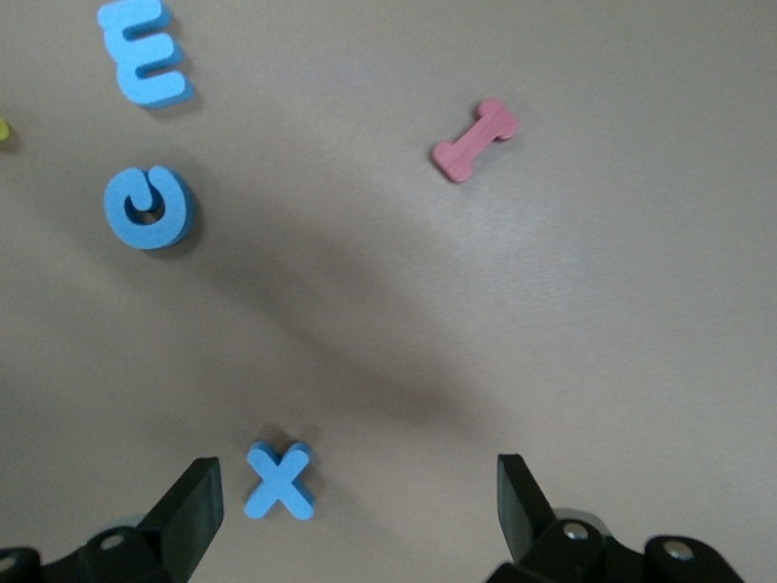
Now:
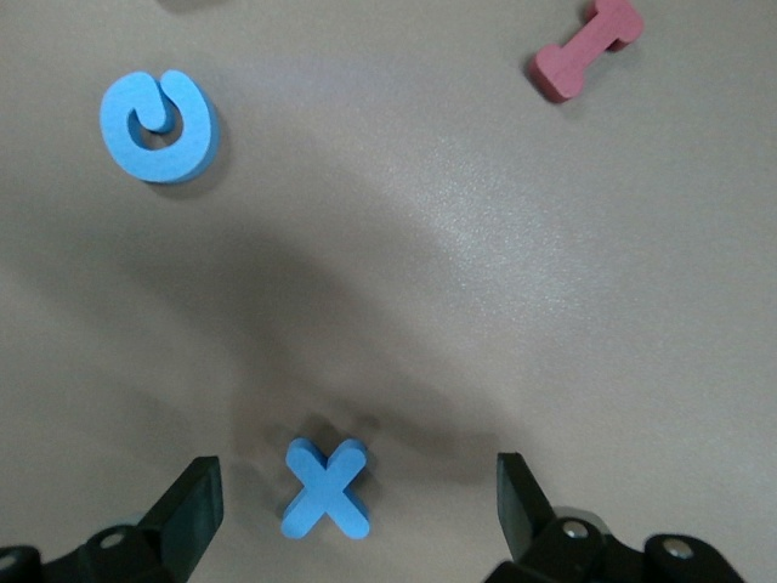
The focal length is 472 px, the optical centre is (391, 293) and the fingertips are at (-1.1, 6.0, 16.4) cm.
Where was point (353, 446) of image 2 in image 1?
[300, 448]
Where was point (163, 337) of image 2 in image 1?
[154, 362]
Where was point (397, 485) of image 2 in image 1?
[337, 477]
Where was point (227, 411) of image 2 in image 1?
[203, 420]
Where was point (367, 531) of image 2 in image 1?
[311, 513]
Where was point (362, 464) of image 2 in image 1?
[306, 462]
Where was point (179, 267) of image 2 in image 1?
[165, 310]
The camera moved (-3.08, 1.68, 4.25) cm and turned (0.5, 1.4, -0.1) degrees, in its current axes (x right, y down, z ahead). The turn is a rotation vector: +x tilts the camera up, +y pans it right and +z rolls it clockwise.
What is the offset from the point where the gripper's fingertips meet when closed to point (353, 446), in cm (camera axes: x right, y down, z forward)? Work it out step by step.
Same point in image 1: (300, 448)
Lens distortion: small
Corrected for the turn = (300, 448) rotated by (-0.5, -1.4, 0.1) degrees = (287, 453)
Parallax in x = 287 − 353 = -66 px
Pixels from centre = 287 − 391 = -104 px
Depth = (focal length × move right − pixels from centre × move ahead) / parallax = (472 × (-3.08) − (-104) × 4.25) / (-66) = (-1453.76 − (-442)) / (-66) = -1011.76 / (-66) = 15.3 cm
Right of the camera = (x − centre x) × depth / focal length = (353 − 391) × 15.3 / 472 = -1.2 cm
Down from the camera = (y − centre y) × depth / focal length = (446 − 293) × 15.3 / 472 = 5.0 cm
Offset = (right, down, depth) − fingertips = (-1.2, 5.0, 15.3) − (-1.1, 6.0, 16.4) = (-0.1, -1.0, -1.1) cm
Would closing now pinch that exact spot? maybe
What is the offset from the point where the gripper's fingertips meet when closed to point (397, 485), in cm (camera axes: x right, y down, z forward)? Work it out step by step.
Same point in image 1: (337, 477)
Lens distortion: small
Corrected for the turn = (337, 477) rotated by (-0.5, -1.4, 0.1) degrees = (325, 482)
Parallax in x = 325 − 397 = -72 px
Pixels from centre = 325 − 391 = -66 px
Depth = (focal length × move right − pixels from centre × move ahead) / parallax = (472 × (-3.08) − (-66) × 4.25) / (-72) = (-1453.76 − (-280.5)) / (-72) = -1173.26 / (-72) = 16.3 cm
Right of the camera = (x − centre x) × depth / focal length = (397 − 391) × 16.3 / 472 = 0.2 cm
Down from the camera = (y − centre y) × depth / focal length = (485 − 293) × 16.3 / 472 = 6.6 cm
Offset = (right, down, depth) − fingertips = (0.2, 6.6, 16.3) − (-1.1, 6.0, 16.4) = (1.3, 0.6, -0.1) cm
Would closing now pinch that exact spot? yes
